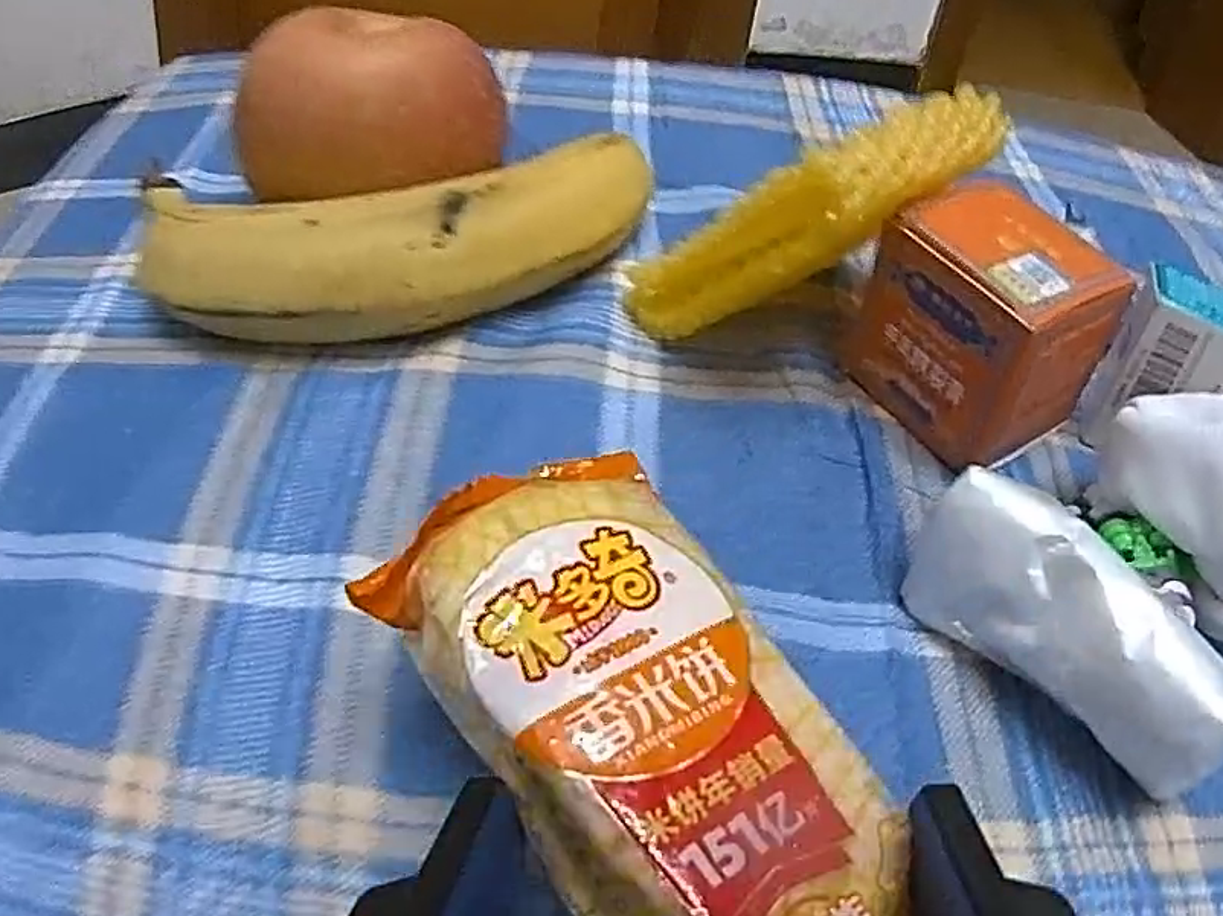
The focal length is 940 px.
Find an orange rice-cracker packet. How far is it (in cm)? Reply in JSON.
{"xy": [722, 845], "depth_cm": 10.4}
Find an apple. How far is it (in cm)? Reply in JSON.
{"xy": [349, 101], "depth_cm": 19.2}
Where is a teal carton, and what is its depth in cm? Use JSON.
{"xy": [1188, 336], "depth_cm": 19.7}
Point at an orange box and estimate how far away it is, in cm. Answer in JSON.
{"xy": [984, 322], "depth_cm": 18.2}
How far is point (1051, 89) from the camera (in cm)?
200.4
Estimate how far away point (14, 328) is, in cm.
19.8
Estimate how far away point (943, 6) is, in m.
1.47
